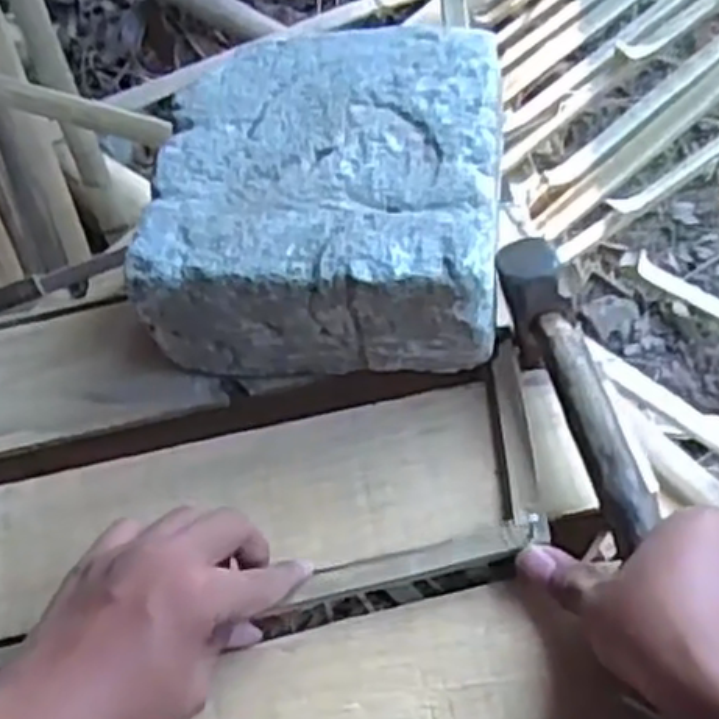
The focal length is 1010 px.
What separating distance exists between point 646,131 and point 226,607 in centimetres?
64.1

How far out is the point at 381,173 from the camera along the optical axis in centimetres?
54.5

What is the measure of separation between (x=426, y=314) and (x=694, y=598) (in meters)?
0.194

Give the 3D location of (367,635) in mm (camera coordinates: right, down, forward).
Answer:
(4, 141, 511)

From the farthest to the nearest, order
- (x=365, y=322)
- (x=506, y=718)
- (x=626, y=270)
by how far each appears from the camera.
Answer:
1. (x=626, y=270)
2. (x=365, y=322)
3. (x=506, y=718)

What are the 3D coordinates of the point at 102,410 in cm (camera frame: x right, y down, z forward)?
(-15.2, 3.0, 58.7)

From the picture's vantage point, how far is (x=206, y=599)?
0.440 metres

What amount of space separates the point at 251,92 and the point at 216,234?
0.109 meters

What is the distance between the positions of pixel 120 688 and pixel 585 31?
2.820ft

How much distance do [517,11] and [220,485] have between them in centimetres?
80.5

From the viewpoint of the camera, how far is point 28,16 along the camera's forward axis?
88.3cm

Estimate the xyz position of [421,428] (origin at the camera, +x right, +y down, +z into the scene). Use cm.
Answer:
(3.5, 3.9, 56.8)

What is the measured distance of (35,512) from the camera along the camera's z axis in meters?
0.556

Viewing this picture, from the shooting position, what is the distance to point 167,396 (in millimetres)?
594

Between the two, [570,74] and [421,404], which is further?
[570,74]

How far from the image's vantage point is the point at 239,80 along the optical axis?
0.605m

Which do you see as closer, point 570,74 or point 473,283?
point 473,283

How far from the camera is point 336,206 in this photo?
53.5 cm

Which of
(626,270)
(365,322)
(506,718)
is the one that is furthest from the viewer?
(626,270)

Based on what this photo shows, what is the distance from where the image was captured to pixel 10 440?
583mm

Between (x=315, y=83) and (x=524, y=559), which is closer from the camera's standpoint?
(x=524, y=559)

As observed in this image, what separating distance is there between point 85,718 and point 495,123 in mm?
368

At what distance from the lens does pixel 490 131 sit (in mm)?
557
